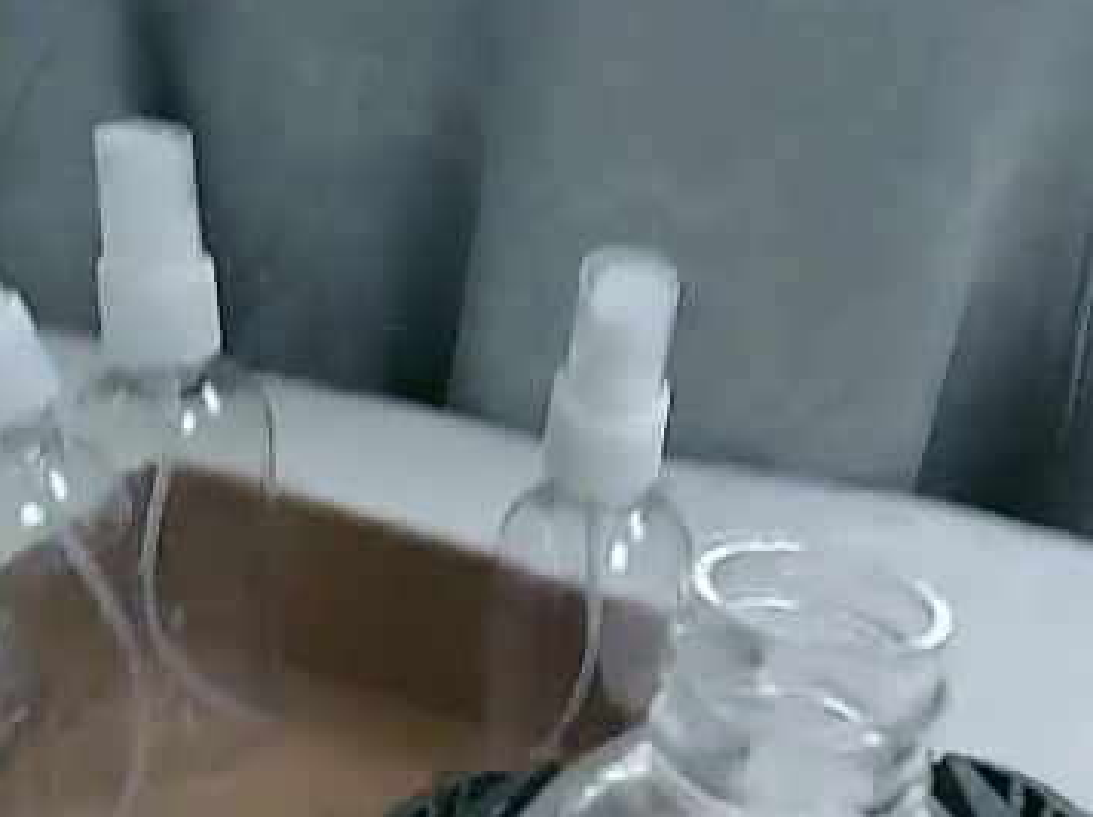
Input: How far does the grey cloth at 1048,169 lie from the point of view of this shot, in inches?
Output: Close to 18.1 in.
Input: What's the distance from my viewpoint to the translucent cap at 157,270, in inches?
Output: Around 10.2 in.
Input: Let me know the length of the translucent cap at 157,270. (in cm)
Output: About 4.5 cm.
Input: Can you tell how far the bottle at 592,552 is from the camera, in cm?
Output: Maybe 27.8 cm.
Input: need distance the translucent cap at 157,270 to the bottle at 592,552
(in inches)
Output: Looks like 3.8 in.
